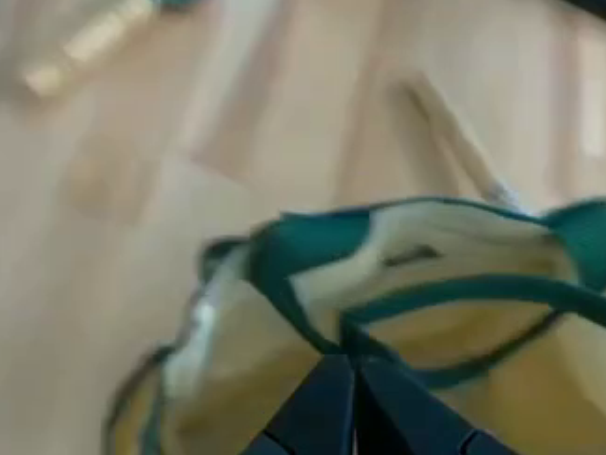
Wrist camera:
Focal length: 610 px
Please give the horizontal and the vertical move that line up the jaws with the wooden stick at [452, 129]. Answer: Right 8.1 cm, up 1.4 cm
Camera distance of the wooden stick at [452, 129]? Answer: 37.9 cm
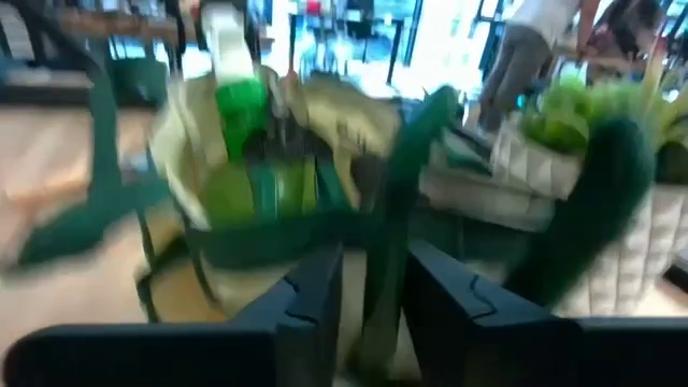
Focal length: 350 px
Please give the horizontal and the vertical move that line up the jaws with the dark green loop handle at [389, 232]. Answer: Right 0.3 cm, up 1.2 cm
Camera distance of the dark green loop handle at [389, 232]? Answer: 9.5 cm
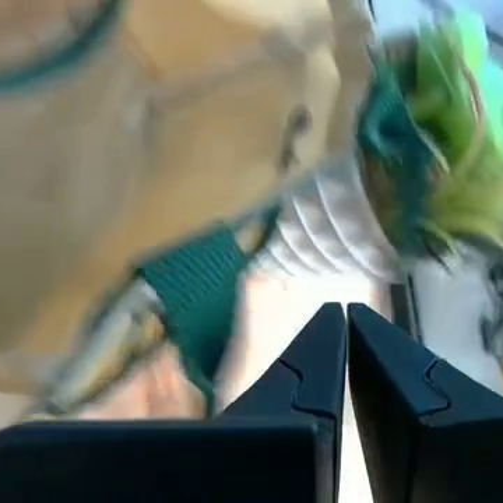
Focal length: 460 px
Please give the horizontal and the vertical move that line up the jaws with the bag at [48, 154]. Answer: Left 13.8 cm, up 2.2 cm
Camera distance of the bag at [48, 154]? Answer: 21.9 cm
